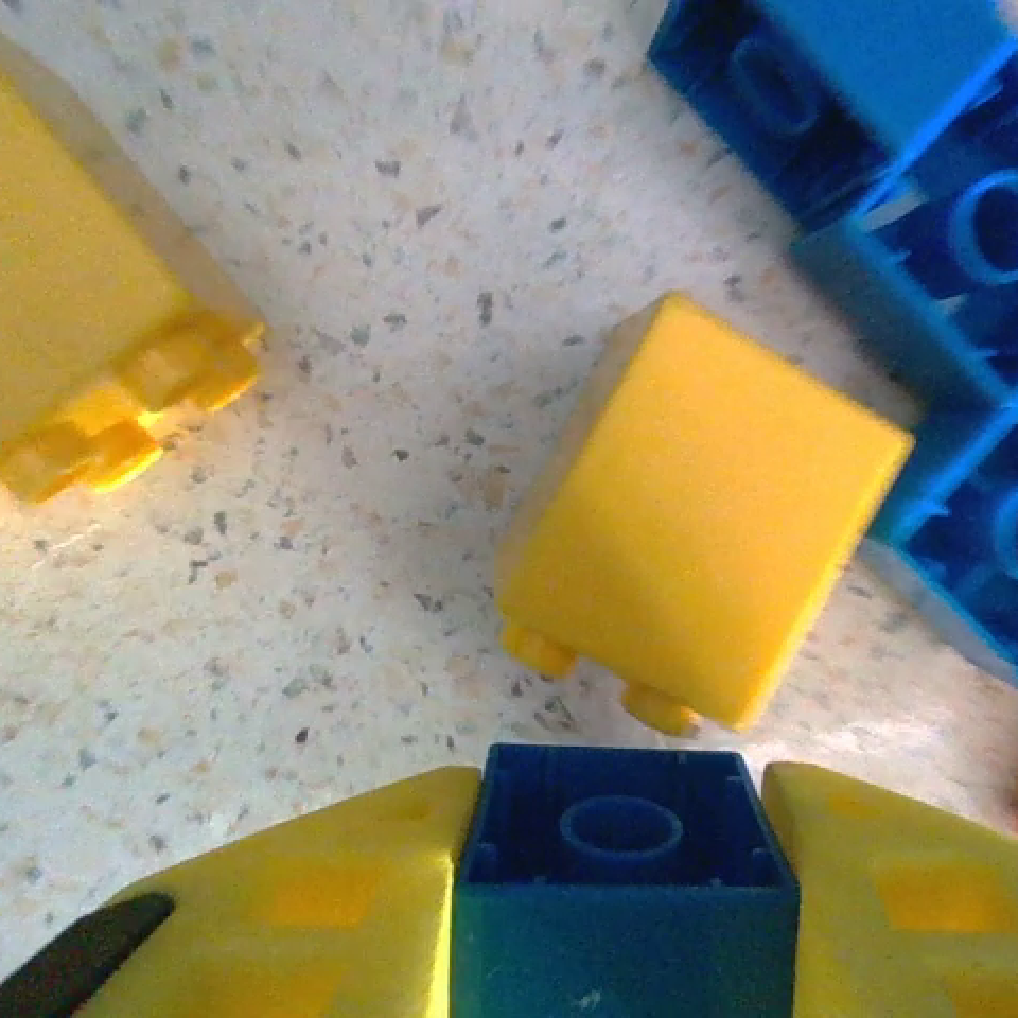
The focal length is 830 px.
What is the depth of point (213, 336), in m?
0.09
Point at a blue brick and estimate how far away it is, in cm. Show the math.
Position in the image: (624, 889)
Edge pixels: (457, 881), (794, 881)
Size in the image = 794 - 457 = 337 px
Physical size ≈ 2.9 cm
Distance = focal length * physical size / size in the image = 830 * 2.9 / 337 = 7.1 cm
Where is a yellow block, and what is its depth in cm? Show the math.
Position in the image: (705, 499)
Edge pixels: (607, 665), (780, 358)
Size in the image = sqrt((780 - 607)^2 + (665 - 358)^2) = 352 px
Physical size ≈ 3.7 cm
Distance = focal length * physical size / size in the image = 830 * 3.7 / 352 = 8.7 cm
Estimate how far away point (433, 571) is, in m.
0.12
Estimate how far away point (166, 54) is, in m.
0.10
